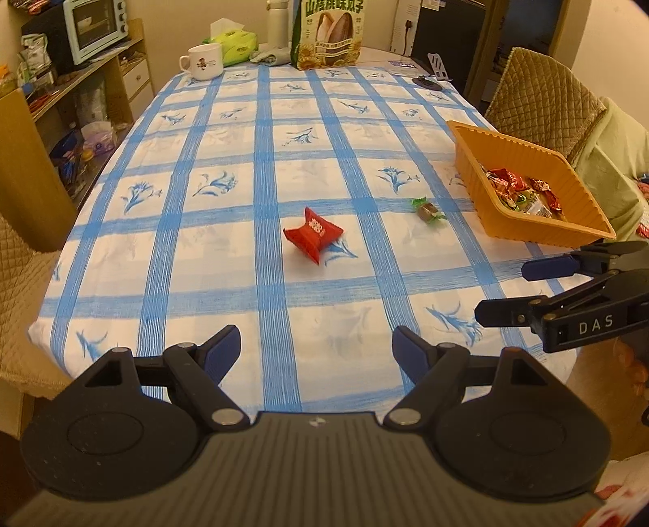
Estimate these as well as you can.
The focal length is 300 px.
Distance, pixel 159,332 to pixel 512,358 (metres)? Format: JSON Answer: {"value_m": 0.272}
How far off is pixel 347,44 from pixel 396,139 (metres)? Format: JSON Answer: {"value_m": 0.410}
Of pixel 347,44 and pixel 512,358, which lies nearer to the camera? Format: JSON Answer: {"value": "pixel 512,358"}
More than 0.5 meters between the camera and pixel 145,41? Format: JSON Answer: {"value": true}
